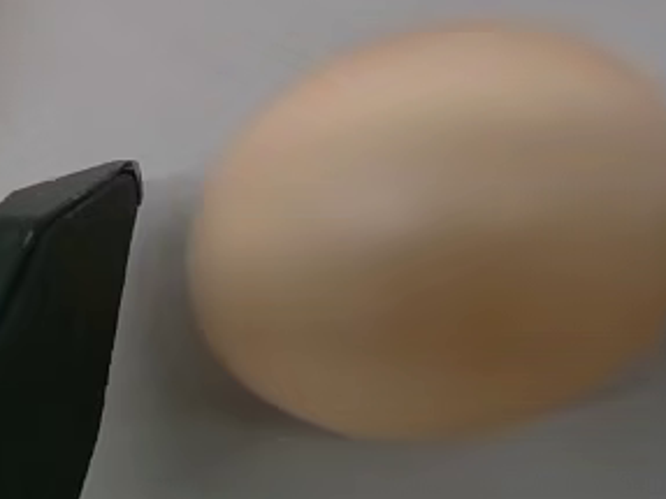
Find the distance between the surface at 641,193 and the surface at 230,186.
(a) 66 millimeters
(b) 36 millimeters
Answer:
b
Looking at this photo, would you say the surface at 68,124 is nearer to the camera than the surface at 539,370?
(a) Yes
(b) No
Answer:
b
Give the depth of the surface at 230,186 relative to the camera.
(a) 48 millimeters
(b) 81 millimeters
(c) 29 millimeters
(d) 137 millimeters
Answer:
b
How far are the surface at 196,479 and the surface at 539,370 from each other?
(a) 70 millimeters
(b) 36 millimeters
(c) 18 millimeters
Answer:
b
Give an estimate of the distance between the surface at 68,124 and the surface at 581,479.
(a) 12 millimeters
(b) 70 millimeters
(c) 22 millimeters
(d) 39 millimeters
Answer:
b
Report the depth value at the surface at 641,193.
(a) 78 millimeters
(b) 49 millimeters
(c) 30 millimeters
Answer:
a
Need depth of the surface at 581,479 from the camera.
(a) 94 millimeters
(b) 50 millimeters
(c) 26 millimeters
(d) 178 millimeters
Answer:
a
